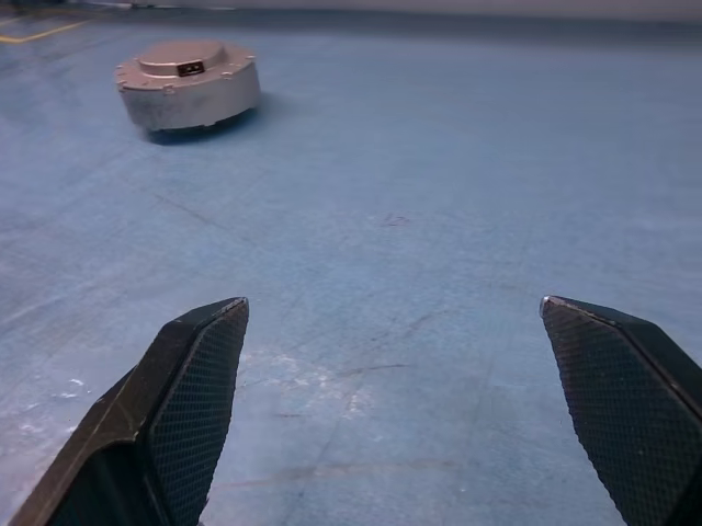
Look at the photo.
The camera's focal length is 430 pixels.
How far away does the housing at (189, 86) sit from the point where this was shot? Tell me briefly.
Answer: Looks like 11.2 in.
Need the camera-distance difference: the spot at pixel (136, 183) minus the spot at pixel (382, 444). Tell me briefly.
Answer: 5.4 in behind.
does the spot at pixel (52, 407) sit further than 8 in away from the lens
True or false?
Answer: False.
